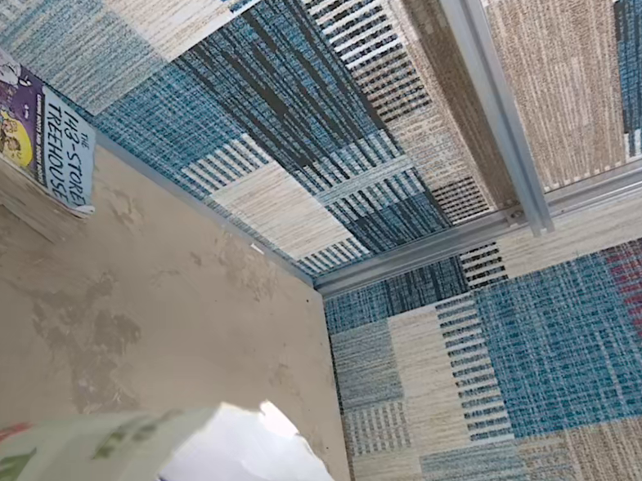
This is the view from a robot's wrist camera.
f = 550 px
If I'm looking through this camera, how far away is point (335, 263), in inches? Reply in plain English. Point (335, 263) appears at a camera distance of 39.3 inches.
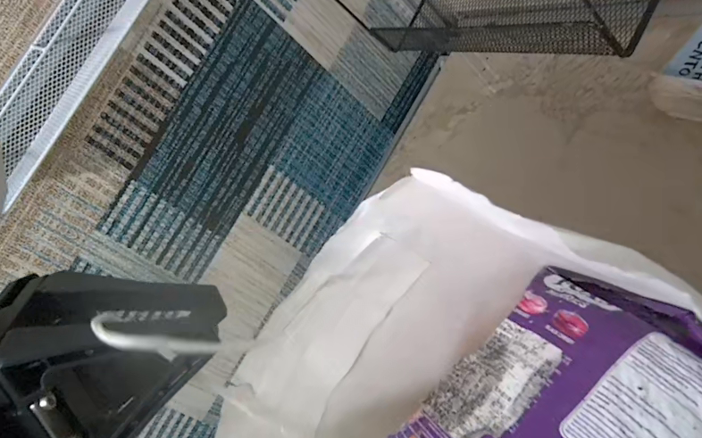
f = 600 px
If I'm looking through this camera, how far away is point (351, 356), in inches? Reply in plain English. Point (351, 356) appears at a camera distance of 11.1 inches.
